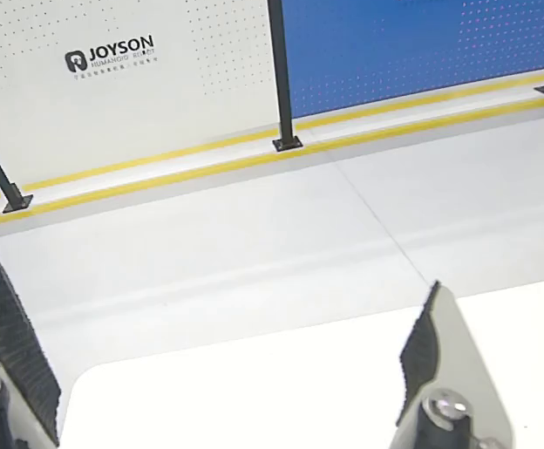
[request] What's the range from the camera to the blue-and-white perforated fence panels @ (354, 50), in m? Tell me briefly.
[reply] The range from the camera to the blue-and-white perforated fence panels @ (354, 50) is 2.053 meters.
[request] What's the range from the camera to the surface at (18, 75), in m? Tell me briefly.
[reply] The range from the camera to the surface at (18, 75) is 1.782 meters.
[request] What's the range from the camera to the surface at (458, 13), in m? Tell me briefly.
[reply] The range from the camera to the surface at (458, 13) is 2.059 meters.
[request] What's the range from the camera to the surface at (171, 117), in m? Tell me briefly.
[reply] The range from the camera to the surface at (171, 117) is 2.048 meters.
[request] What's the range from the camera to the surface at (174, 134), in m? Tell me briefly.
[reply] The range from the camera to the surface at (174, 134) is 2.100 meters.
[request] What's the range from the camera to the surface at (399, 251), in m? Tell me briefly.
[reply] The range from the camera to the surface at (399, 251) is 1.471 meters.
